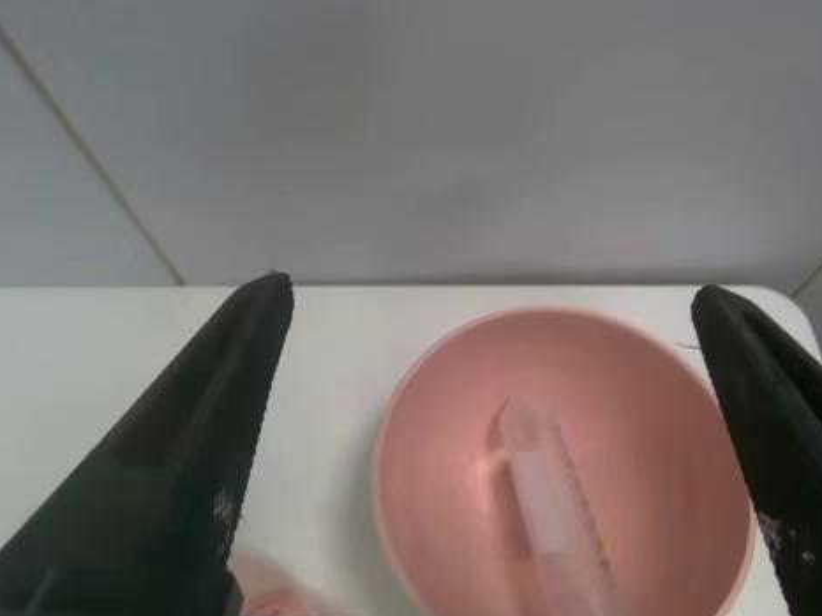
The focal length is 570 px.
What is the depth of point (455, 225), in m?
0.313
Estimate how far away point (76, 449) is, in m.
0.311
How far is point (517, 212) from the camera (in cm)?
30.5
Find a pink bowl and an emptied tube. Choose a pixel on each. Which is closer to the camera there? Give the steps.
Pink bowl: pixel (411, 461), depth ≈ 25.0 cm
Emptied tube: pixel (545, 503), depth ≈ 27.5 cm
Comparison: 25.0 < 27.5
Closer: pink bowl
